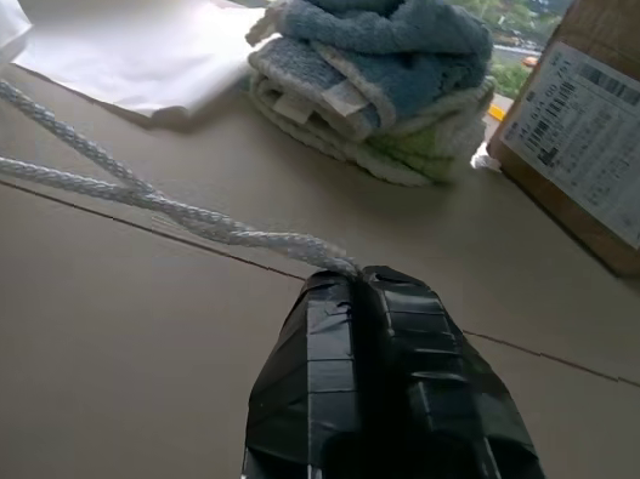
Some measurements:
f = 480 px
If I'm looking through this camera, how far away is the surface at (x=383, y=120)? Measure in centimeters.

25.0 cm.

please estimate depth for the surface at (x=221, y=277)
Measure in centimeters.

17.9 cm.

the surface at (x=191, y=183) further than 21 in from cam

Nope.

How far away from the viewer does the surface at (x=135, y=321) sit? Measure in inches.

6.0 in.

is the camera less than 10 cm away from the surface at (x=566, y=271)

Nope.

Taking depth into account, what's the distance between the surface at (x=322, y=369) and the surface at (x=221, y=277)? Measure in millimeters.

124 mm.

